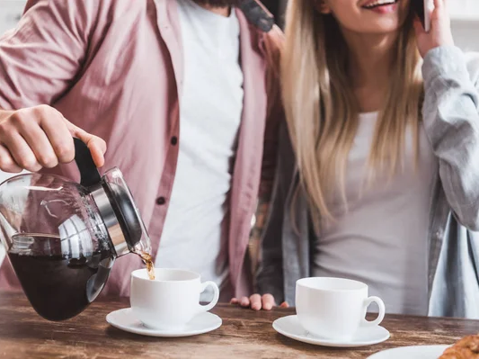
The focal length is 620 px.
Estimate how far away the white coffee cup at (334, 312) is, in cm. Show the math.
Edge pixels: (295, 308), (385, 308)
Physical size ≈ 13.4 cm
Size in the image = 385 - 295 = 90 px
Depth = focal length * physical size / size in the image = 620 * 13.4 / 90 = 92.3 cm
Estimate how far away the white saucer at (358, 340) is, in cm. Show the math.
Edge pixels: (272, 326), (386, 340)
Physical size ≈ 17.8 cm
Size in the image = sqrt((386 - 272)^2 + (340 - 326)^2) = 115 px
Depth = focal length * physical size / size in the image = 620 * 17.8 / 115 = 96.0 cm
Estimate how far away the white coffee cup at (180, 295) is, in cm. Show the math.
Edge pixels: (130, 297), (219, 297)
Physical size ≈ 13.5 cm
Size in the image = 219 - 130 = 89 px
Depth = focal length * physical size / size in the image = 620 * 13.5 / 89 = 94.0 cm
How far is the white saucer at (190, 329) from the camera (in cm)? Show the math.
Edge pixels: (105, 318), (221, 325)
Physical size ≈ 18.3 cm
Size in the image = sqrt((221 - 105)^2 + (325 - 318)^2) = 116 px
Depth = focal length * physical size / size in the image = 620 * 18.3 / 116 = 97.8 cm
